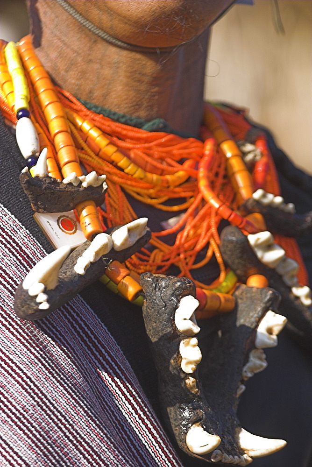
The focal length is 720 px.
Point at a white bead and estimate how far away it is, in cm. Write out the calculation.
Pixel: (27, 137)
Edge pixels: (22, 116), (31, 155)
Span in the image = √((31 - 22)² + (155 - 116)²) = 40 px
Actual span ≈ 2.4 cm
Depth = focal length × actual span / span in the image = 720 × 2.4 / 40 = 43.2 cm
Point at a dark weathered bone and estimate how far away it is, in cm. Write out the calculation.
Pixel: (72, 279)
Edge pixels: (17, 314), (149, 232)
Span in the image = √((149 - 17)² + (314 - 232)²) = 155 px
Actual span ≈ 8.7 cm
Depth = focal length × actual span / span in the image = 720 × 8.7 / 155 = 40.4 cm
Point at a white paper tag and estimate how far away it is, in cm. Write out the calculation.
Pixel: (60, 228)
Edge pixels: (33, 215), (85, 240)
Span in the image = √((85 - 33)² + (240 - 215)²) = 58 px
Actual span ≈ 3.5 cm
Depth = focal length × actual span / span in the image = 720 × 3.5 / 58 = 43.4 cm
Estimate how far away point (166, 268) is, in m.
0.482
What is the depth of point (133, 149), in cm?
49.6
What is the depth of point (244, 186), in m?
0.534
